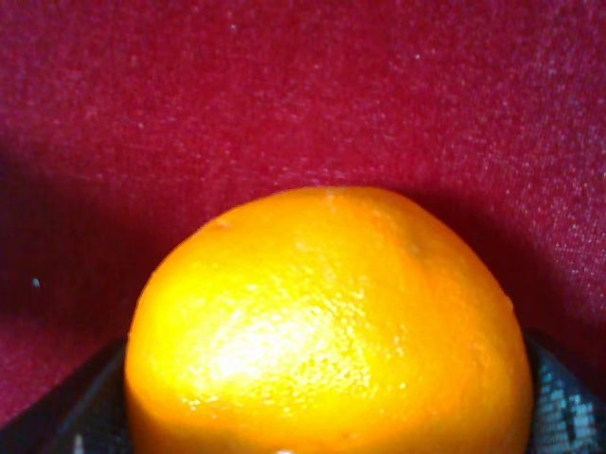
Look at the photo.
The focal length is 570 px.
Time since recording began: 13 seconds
What's the z-distance of pixel 311,433 from the camera? Reply in plain English.
Answer:
Somewhere near 8.3 centimeters.
Say the depth of the orange seen at 327,322. Reply in plain English.
Answer:
It's roughly 8.6 centimeters from the lens.
Estimate how far pixel 441,80 lies from the orange seen at 327,322 in the physical scene. Reply in plain English.
Answer:
Estimated: 6.7 centimeters.
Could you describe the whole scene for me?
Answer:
A shiny orange fruit fills much of the lower part of the view, cut off by the bottom edge. Behind it is a deep red, slightly fuzzy-looking surface with a few pale specks. Dark shapes, likely parts of the gripper, show in the lower corners.
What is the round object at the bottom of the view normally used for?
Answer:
Eating or juicing
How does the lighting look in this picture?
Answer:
Uneven, with a bright glare and dark shadows
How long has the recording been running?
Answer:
The recording has been running for 13 seconds.
